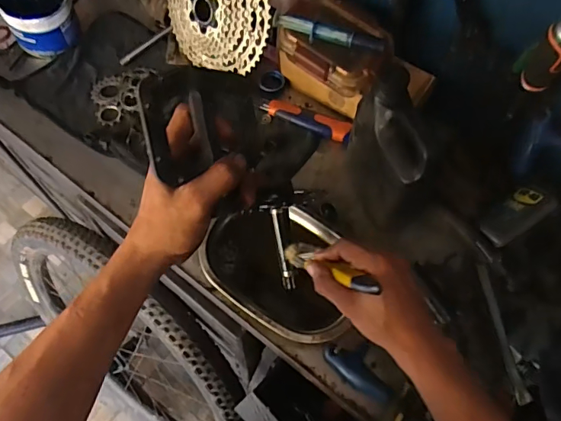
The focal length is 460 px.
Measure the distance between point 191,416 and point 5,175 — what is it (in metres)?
0.997

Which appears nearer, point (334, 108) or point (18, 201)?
point (334, 108)

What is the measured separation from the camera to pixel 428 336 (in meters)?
0.416

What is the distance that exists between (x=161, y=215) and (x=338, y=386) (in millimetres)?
318

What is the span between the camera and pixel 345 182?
0.651 meters

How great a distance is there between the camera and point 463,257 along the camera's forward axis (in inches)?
24.01

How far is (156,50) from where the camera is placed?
736 mm

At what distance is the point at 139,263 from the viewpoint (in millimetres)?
368

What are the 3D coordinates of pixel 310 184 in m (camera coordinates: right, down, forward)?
(0.043, -0.037, 0.661)

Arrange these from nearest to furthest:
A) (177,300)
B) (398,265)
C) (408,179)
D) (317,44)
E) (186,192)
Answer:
(186,192) < (398,265) < (408,179) < (317,44) < (177,300)

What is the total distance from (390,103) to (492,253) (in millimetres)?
247

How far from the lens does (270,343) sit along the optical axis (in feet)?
1.852

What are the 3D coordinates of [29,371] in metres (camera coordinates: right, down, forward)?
(-0.178, 0.114, 0.326)

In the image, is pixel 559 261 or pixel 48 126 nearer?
pixel 559 261

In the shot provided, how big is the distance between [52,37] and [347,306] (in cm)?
58.9

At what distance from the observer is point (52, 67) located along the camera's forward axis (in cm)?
71.5

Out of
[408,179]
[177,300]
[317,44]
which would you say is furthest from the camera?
[177,300]

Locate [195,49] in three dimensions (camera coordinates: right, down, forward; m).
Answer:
(-0.130, -0.247, 0.705)

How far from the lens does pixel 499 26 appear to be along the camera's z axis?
0.513m

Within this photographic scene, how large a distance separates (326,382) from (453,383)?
0.187m

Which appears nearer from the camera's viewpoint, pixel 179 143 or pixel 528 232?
pixel 179 143

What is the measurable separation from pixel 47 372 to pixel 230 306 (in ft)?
0.870

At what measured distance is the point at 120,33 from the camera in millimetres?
759
